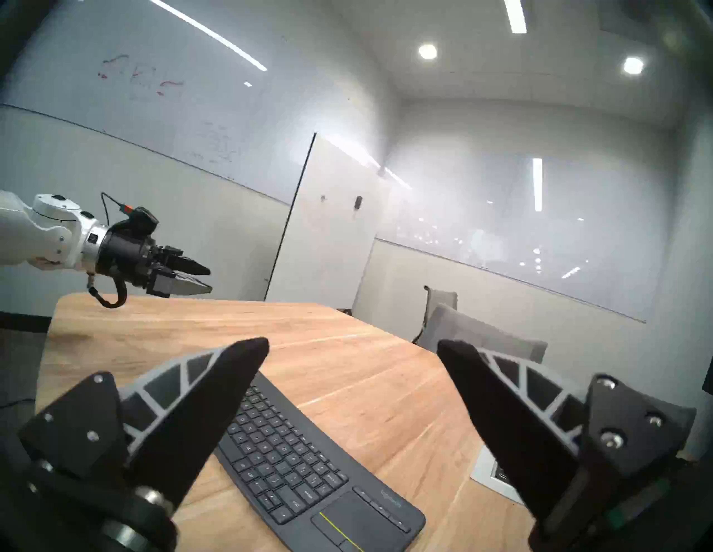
Prompt: Looking at this photo, what's the depth of the surface at column 361, row 292?
A: 3.36 m B: 15.20 m C: 7.15 m D: 1.58 m
Response: A

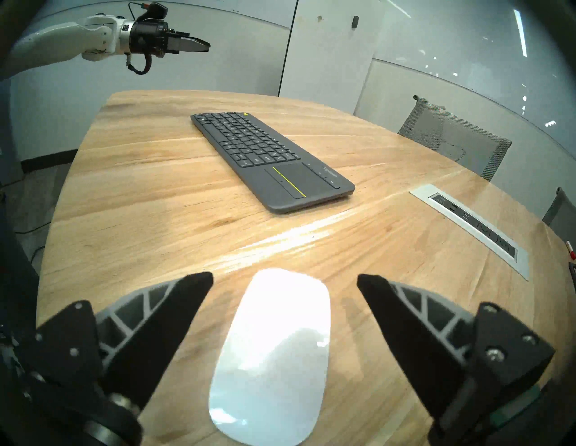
Prompt: Looking at this photo, what's the depth of the surface at column 295, row 371?
A: 0.07 m B: 0.04 m C: 0.12 m
Response: C

